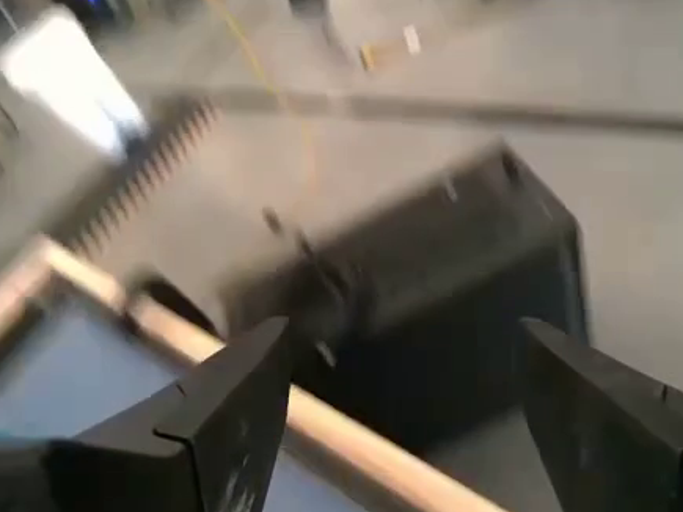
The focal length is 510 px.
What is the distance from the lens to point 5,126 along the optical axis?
3175 millimetres

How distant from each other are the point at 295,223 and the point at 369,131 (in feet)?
1.68

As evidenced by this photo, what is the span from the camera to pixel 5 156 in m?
3.06

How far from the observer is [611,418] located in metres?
0.07

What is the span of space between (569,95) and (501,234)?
47.70 inches

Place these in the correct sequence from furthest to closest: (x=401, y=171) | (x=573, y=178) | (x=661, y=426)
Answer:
1. (x=401, y=171)
2. (x=573, y=178)
3. (x=661, y=426)

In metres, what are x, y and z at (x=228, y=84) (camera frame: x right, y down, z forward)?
(-0.640, -0.979, 2.907)

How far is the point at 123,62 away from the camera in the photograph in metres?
3.80

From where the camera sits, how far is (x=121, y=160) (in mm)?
2420

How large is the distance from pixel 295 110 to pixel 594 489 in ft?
8.06

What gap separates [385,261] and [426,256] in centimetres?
6.9

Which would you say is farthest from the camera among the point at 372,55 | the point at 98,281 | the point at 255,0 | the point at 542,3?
the point at 255,0

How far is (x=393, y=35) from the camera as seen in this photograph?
2.45m

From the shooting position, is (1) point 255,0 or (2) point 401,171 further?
(1) point 255,0

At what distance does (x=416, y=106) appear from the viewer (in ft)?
6.70

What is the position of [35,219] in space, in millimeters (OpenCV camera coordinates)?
(-1444, -174, 2433)

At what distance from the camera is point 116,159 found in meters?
2.44

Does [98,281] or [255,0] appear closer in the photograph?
[98,281]

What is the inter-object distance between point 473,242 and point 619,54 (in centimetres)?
140.6

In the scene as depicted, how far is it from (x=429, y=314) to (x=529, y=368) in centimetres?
68.6

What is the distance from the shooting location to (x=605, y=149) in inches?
59.67

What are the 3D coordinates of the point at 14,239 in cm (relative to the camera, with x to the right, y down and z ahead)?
(-151.6, -7.7, 239.4)

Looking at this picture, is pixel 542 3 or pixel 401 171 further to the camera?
pixel 542 3
